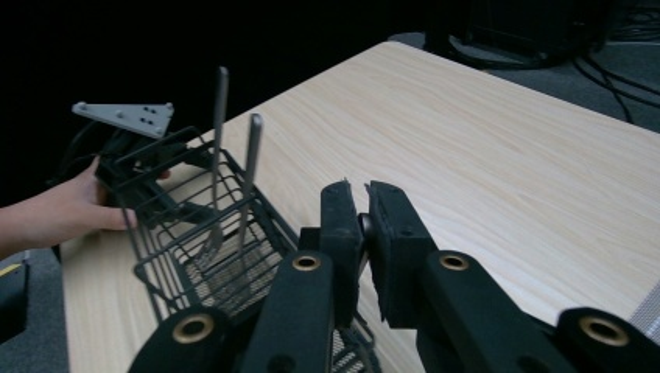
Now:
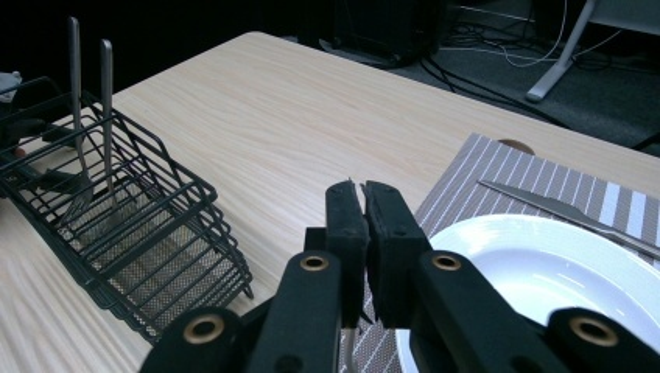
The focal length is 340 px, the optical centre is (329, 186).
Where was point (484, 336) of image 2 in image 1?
on the gripper
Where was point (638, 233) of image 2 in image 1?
out of view
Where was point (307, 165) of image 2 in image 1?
[454, 227]
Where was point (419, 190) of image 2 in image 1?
[622, 295]
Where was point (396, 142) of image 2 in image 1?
[579, 209]
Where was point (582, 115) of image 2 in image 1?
out of view
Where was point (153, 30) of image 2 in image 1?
[285, 31]
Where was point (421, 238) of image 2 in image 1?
on the gripper
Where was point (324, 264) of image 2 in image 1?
on the gripper
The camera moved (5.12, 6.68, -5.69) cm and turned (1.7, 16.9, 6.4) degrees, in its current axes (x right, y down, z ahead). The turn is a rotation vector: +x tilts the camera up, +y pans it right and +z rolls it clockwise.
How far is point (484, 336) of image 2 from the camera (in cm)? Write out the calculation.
Match in image 1: it moves with the camera, so can't triangulate
Depth by eye ≈ 5.1 cm
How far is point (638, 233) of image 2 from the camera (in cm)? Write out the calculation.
Match in image 1: out of view, so can't triangulate
Depth by eye ≈ 31.8 cm
